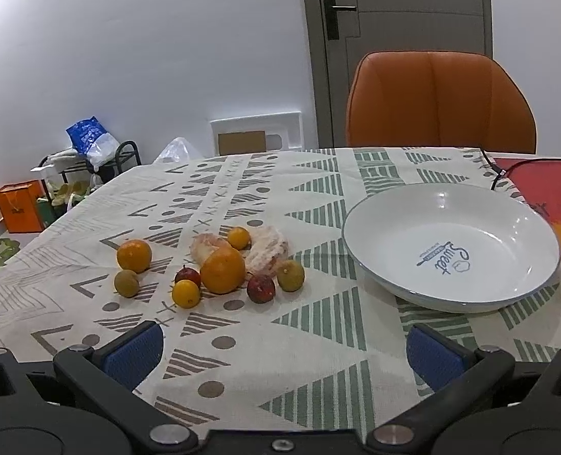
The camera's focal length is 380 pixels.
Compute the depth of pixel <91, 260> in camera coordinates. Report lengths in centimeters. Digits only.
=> 42
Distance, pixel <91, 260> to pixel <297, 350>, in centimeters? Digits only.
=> 29
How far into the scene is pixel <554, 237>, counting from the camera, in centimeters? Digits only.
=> 29
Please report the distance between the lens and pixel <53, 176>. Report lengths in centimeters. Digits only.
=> 203
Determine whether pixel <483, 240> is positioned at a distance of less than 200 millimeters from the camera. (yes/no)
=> no
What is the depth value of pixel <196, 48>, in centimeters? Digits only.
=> 172
